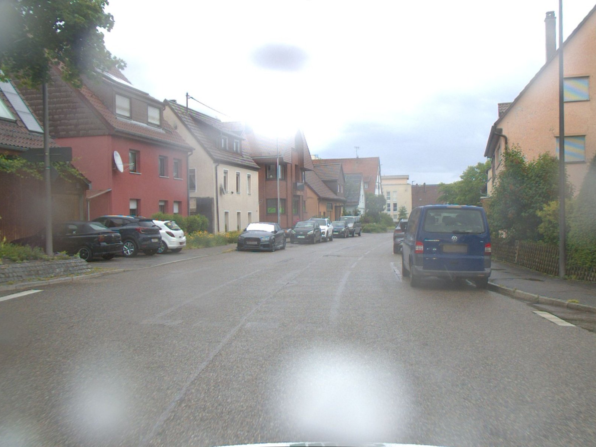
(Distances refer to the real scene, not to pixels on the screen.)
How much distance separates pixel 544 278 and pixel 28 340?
42.0ft

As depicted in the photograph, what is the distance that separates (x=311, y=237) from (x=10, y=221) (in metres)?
20.8

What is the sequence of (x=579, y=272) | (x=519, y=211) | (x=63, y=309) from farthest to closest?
(x=519, y=211), (x=579, y=272), (x=63, y=309)

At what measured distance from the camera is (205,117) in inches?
1824

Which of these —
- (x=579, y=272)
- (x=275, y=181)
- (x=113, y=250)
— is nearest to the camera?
(x=579, y=272)

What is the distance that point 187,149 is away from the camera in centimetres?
3541

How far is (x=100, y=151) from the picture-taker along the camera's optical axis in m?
28.9

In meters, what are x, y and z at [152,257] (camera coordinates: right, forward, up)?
(-5.87, 24.28, -1.32)

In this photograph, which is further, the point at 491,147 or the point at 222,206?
the point at 222,206

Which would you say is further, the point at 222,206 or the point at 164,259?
the point at 222,206

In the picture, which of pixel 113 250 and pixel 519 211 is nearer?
pixel 519 211

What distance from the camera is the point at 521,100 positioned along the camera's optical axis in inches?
1089

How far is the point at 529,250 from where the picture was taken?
1888 cm

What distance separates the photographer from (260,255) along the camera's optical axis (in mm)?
27435

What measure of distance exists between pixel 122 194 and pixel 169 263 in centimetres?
974

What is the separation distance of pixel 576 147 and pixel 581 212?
46.5 ft

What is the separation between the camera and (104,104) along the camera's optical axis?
30.0 metres

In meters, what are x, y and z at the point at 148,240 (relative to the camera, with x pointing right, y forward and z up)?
(-5.92, 23.78, -0.65)

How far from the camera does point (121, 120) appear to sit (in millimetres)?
30504

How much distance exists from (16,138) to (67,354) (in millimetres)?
18242

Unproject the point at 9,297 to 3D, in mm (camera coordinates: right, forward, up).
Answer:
(-5606, 11773, -1359)

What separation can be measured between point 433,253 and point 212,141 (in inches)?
1211

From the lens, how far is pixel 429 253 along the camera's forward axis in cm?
1404
